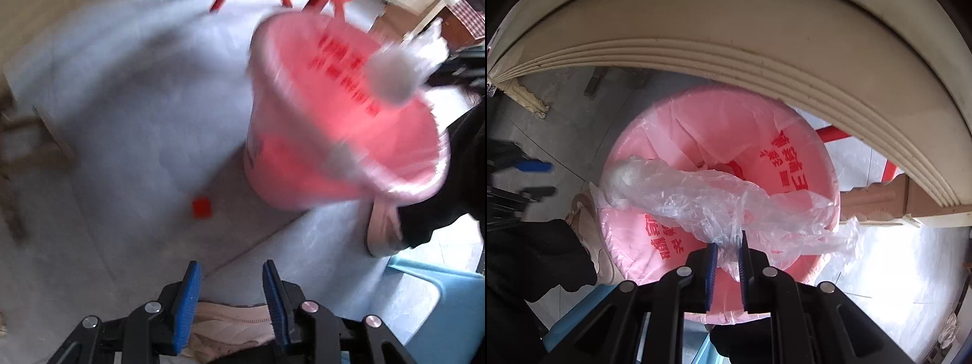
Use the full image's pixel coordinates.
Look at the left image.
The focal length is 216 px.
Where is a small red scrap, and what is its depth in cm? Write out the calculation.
Location: (202, 208)
Endpoints: (201, 196), (202, 219)
Apparent size = sqrt((202 - 201)^2 + (219 - 196)^2) = 23 px
Real size: about 3.9 cm
Distance from the camera = focal length * real size / apparent size = 216 * 3.9 / 23 = 36.6 cm
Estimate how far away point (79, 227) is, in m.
0.353
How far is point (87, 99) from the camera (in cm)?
38.1
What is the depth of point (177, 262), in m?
0.367
